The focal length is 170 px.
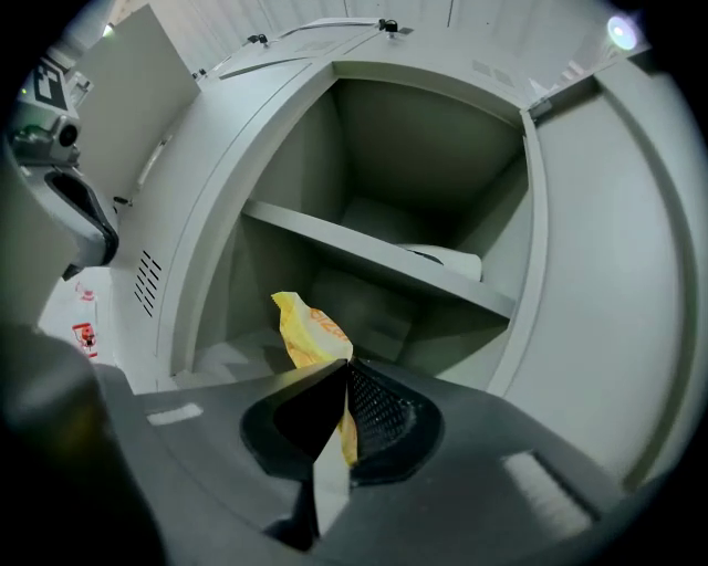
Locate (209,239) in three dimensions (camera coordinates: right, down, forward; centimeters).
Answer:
(-12.6, -3.5, 12.1)

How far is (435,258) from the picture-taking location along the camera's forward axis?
0.672 ft

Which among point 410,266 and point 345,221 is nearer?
point 410,266

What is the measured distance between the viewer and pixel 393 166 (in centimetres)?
31.2

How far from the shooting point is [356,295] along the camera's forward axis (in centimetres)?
49.8

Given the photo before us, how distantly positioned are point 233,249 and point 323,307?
1.167ft

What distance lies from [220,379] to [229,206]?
19.5 centimetres

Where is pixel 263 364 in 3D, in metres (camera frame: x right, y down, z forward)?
(-0.136, 0.133, 0.226)

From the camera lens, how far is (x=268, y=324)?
1.112ft

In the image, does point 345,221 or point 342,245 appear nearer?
point 342,245

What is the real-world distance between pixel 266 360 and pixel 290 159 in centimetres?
30.6

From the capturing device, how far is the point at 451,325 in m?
0.25

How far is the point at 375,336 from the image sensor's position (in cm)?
47.8

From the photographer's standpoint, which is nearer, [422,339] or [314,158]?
[314,158]

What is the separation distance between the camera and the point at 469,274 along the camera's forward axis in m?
0.19

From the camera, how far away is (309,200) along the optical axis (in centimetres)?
29.4

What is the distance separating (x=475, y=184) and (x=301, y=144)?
1.027 feet

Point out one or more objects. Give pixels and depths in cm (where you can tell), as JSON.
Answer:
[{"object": "open door", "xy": [597, 275]}, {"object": "yellow packet", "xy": [300, 327], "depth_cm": 12.8}, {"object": "shelf", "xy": [365, 255], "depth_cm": 14.7}]
